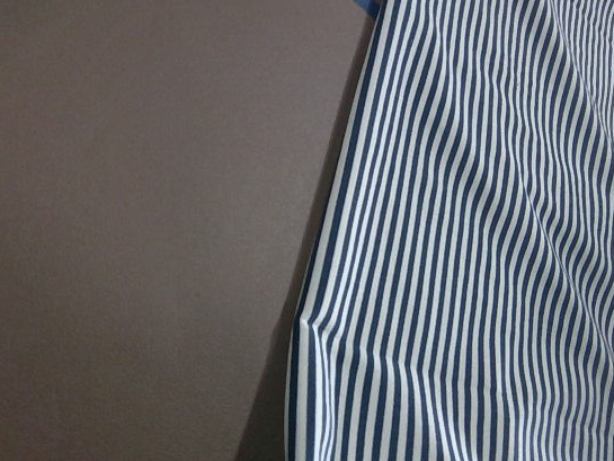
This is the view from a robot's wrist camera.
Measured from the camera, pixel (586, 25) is 34.4 cm away.
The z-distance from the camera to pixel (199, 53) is 19.8 cm.
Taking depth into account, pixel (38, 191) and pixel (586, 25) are 34.7 cm apart.
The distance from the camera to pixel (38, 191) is 15.9 cm.
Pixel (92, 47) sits 17.8 cm from the camera.
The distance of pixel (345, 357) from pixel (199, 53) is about 12.4 cm.
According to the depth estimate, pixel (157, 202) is 17.5 cm from the camera.
